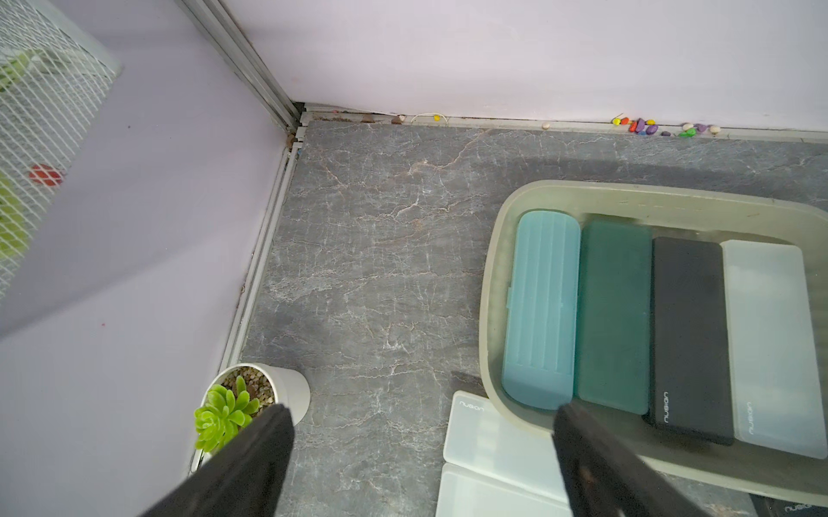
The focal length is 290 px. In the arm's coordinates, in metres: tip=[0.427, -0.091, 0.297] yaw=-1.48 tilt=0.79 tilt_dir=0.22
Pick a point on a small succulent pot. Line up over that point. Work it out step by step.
Small succulent pot: at (255, 399)
Where the gripper would land: (446, 371)
Gap right in the image ≈ -0.192 m
Gap up in the image ≈ -0.022 m
Image right, in the arm's axes = (cos(yaw), sin(yaw)) = (cos(-1.48), sin(-1.48)) = (0.091, -0.996)
Image up, in the arm's axes = (-sin(yaw), cos(yaw)) = (0.996, 0.091)
Move = gap right × image right + gap up × image up = -0.192 × (0.091, -0.996) + (-0.022) × (0.996, 0.091) = (-0.039, 0.189) m
Target = tip + move = (0.427, -0.091) + (-0.039, 0.189) = (0.388, 0.098) m
Length of the move = √((-0.039)² + 0.189²) = 0.193 m
Already lined up (within 0.02 m)? 0.193 ≥ 0.02, so no
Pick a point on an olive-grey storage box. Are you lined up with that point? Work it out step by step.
Olive-grey storage box: at (492, 250)
Where the gripper would land: (446, 371)
Gap right in the image ≈ 0.058 m
Gap up in the image ≈ 0.123 m
Image right, in the arm's axes = (cos(yaw), sin(yaw)) = (cos(-1.48), sin(-1.48)) = (0.091, -0.996)
Image up, in the arm's axes = (-sin(yaw), cos(yaw)) = (0.996, 0.091)
Move = gap right × image right + gap up × image up = 0.058 × (0.091, -0.996) + 0.123 × (0.996, 0.091) = (0.128, -0.047) m
Target = tip + move = (0.427, -0.091) + (0.128, -0.047) = (0.555, -0.138) m
Length of the move = √(0.128² + (-0.047)²) = 0.136 m
Lined up (within 0.02 m)? 0.136 ≥ 0.02, so no
